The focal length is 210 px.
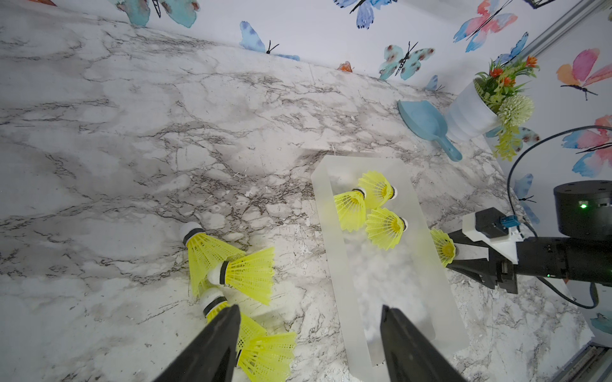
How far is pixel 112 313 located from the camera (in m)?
0.220

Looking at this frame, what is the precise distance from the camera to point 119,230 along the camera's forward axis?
24.8 centimetres

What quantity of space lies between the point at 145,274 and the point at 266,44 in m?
0.435

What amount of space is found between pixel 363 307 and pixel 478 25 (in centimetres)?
66.5

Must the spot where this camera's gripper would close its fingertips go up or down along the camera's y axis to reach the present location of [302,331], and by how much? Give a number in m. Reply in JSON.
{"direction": "down", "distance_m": 0.117}

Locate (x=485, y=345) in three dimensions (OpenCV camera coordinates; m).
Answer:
(0.311, 0.249, 0.377)

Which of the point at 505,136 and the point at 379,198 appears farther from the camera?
the point at 505,136

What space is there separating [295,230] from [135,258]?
0.198 meters

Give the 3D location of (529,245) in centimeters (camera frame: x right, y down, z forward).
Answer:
(32.0, 6.9, 31.0)

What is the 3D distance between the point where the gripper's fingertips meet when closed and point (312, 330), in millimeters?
223

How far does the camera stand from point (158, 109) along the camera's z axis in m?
0.322

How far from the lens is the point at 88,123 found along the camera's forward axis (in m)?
0.279

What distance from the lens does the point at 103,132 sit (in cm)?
28.2

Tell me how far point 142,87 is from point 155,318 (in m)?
0.308

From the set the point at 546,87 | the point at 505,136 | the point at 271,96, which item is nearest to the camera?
the point at 271,96

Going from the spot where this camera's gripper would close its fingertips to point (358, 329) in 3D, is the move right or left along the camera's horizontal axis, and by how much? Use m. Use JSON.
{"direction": "right", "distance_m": 0.060}

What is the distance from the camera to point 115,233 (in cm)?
24.6

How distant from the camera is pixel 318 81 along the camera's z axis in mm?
487

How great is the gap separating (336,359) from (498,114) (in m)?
0.593

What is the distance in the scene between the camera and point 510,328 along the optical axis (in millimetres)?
413

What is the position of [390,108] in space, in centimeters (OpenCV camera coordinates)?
(20.9, -20.8, 55.2)

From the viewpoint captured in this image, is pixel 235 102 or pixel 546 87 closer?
pixel 235 102

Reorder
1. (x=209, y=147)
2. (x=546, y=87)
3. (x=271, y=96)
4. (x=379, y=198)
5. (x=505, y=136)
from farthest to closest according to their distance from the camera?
1. (x=546, y=87)
2. (x=505, y=136)
3. (x=271, y=96)
4. (x=379, y=198)
5. (x=209, y=147)

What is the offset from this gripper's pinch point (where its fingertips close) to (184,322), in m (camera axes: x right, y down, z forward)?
(-0.139, 0.083, 0.143)

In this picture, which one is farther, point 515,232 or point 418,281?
point 418,281

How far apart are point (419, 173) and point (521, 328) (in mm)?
346

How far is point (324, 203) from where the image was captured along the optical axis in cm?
33.4
